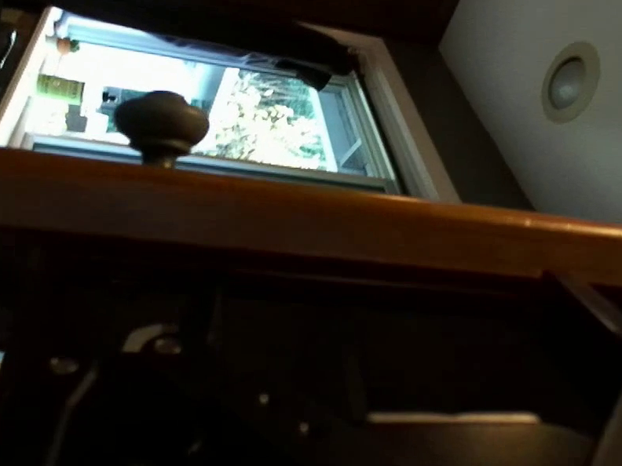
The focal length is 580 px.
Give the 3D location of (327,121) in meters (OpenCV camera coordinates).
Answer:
(0.054, -0.393, 2.026)

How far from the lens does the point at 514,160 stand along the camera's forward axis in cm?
156.6

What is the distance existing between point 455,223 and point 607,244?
4.5 cm

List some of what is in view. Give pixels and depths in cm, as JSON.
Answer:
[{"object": "brown wooden cabinet door", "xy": [250, 214], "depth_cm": 14.4}]

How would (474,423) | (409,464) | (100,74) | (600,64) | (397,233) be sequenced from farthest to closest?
(100,74)
(600,64)
(397,233)
(474,423)
(409,464)

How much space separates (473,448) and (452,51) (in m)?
1.986

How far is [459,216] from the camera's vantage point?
159 mm

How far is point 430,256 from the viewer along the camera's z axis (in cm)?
15.4

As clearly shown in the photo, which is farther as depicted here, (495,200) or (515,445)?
(495,200)

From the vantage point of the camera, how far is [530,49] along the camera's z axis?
1.544 metres

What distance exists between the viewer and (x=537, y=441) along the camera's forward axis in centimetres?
9.4

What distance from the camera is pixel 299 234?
14.7 cm

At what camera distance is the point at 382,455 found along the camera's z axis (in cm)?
7.8

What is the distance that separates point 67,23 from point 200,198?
1.707m

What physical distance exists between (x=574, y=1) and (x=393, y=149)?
0.552 meters

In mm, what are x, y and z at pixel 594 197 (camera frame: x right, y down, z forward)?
(609, -78, 1293)

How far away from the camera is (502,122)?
5.362 ft
